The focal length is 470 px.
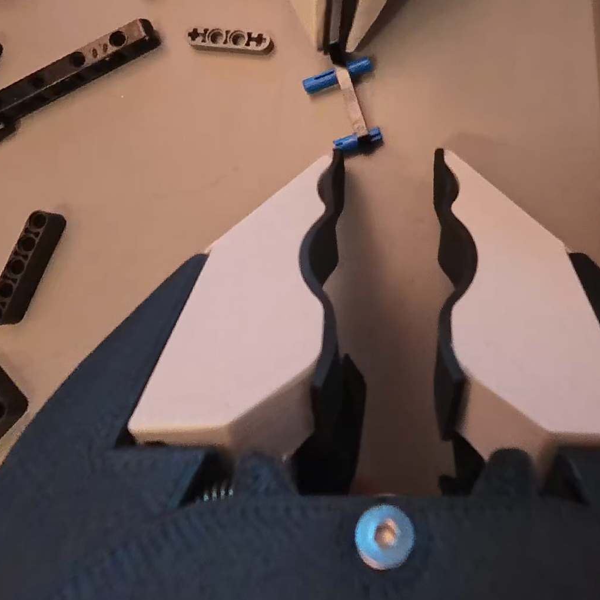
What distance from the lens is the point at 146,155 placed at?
6.74 inches

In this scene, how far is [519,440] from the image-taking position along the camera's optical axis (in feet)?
0.212

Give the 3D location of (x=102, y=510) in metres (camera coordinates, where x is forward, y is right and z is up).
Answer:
(0.066, -0.021, -0.023)

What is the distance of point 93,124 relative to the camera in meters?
0.177

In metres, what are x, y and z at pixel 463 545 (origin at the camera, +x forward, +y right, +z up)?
(0.052, 0.017, -0.024)

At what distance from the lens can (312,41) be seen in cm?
15.3

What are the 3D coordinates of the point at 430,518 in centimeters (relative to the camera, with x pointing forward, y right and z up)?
(5.4, 1.5, -2.2)

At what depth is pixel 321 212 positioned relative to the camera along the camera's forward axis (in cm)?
10.3

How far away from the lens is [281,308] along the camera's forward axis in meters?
0.085

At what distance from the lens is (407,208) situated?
0.146 metres

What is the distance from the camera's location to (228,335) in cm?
8.3

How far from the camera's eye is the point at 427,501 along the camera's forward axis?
0.056 m
